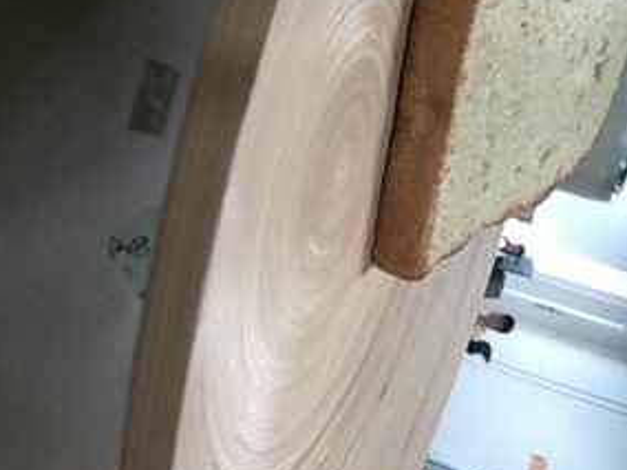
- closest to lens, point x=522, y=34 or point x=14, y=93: point x=14, y=93
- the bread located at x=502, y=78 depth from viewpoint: 22.9 centimeters
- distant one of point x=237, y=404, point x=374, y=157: point x=374, y=157
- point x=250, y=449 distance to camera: 19.5 centimeters
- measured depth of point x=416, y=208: 22.7 centimeters
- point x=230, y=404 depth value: 17.8 centimeters
